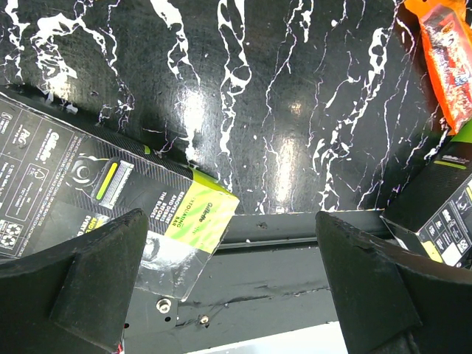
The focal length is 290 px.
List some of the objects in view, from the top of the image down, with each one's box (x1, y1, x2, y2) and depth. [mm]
- orange snack packet: [404, 0, 472, 134], 294 mm
- black green Gillette box: [0, 91, 238, 300], 182 mm
- black green Gillette box: [381, 122, 472, 266], 321 mm

